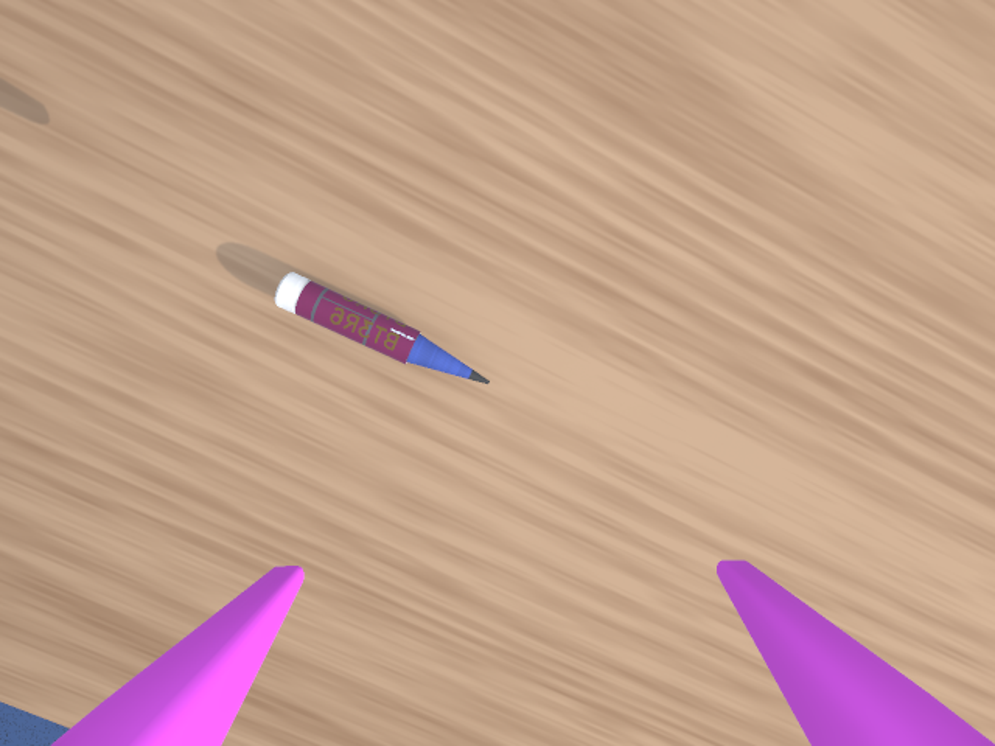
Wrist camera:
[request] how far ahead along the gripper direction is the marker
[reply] roughly 0.091 metres
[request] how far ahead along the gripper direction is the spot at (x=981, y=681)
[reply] roughly 0.108 metres
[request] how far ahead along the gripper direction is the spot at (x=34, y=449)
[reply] roughly 0.102 metres
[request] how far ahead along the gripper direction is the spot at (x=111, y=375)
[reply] roughly 0.102 metres
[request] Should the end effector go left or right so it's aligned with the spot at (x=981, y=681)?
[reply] right
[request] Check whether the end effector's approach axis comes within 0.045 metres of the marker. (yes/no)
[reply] no
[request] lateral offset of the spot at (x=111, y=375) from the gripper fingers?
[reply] 0.158 metres left
